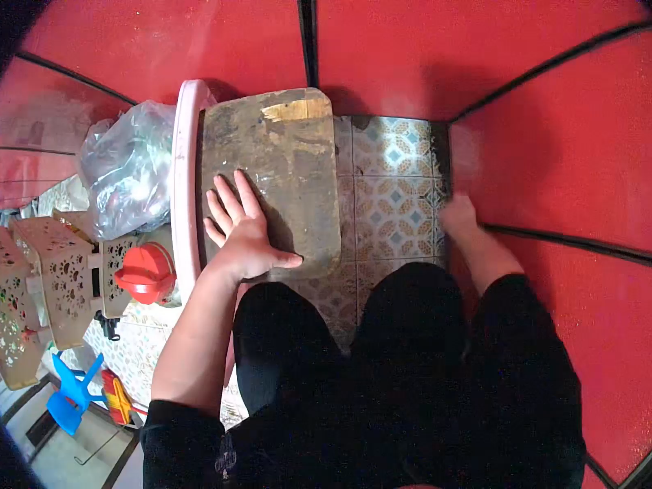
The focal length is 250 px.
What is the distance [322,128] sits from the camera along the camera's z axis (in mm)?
332

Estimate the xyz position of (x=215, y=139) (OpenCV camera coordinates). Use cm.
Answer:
(-17.4, -16.2, 33.7)

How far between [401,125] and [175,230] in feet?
2.192

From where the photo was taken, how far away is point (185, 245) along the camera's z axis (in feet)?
1.069

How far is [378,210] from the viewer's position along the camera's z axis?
0.726 meters

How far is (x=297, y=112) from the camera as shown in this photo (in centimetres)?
32.9

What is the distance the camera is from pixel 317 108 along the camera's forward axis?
1.072 feet

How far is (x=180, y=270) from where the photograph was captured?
326 mm

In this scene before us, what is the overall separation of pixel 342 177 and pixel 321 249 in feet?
1.347

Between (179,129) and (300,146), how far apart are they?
192 millimetres

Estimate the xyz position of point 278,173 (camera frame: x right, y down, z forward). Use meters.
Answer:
(-0.068, -0.101, 0.345)

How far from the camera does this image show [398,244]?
2.418 feet

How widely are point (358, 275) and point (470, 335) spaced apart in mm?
373

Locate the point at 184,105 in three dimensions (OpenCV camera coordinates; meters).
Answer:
(-0.223, -0.214, 0.297)

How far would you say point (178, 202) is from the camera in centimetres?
31.6

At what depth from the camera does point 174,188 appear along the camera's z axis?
31.2 cm

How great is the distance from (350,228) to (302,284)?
228 millimetres

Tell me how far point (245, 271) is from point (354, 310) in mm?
540
